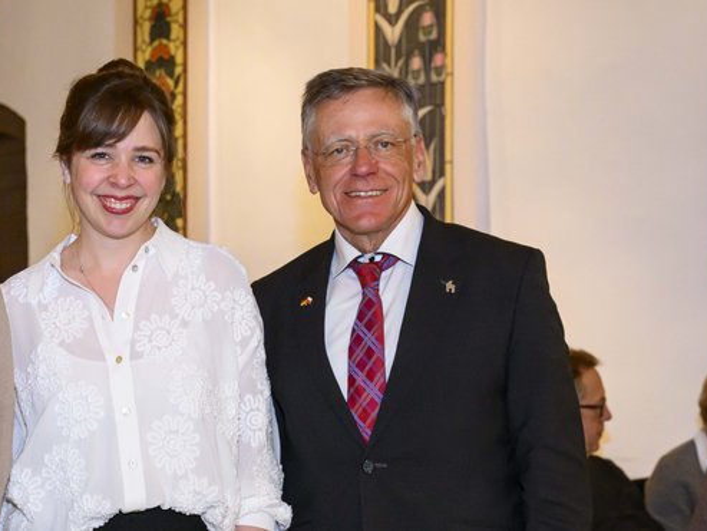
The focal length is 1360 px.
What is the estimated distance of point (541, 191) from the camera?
5407 mm

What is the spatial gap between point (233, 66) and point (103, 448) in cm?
458

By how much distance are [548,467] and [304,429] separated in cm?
44

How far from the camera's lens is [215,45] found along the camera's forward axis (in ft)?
22.4

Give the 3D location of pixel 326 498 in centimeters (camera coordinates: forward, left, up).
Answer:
(245, 5, -42)

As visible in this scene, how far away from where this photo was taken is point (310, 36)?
6275 mm

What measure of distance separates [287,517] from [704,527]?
965 mm

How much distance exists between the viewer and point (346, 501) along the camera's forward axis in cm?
243

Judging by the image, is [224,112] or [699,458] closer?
[699,458]

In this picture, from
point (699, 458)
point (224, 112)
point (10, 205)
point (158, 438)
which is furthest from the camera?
point (10, 205)

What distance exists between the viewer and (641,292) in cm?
515

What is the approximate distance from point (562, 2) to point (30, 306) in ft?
11.2

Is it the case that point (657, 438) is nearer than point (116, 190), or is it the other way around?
point (116, 190)

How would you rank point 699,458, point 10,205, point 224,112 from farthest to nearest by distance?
point 10,205 → point 224,112 → point 699,458

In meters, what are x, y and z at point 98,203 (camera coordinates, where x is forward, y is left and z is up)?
(2.39, 0.45, 0.11)

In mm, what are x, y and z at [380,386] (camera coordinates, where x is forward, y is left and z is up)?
(2452, -48, -217)

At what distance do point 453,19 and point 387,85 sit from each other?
318 centimetres

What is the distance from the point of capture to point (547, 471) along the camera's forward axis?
7.67 feet

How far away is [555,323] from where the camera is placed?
244 centimetres

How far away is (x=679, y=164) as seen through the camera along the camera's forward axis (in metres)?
5.00

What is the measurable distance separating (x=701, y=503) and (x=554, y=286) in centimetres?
246

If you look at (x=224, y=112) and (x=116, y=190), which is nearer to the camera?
(x=116, y=190)

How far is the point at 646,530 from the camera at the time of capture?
423cm
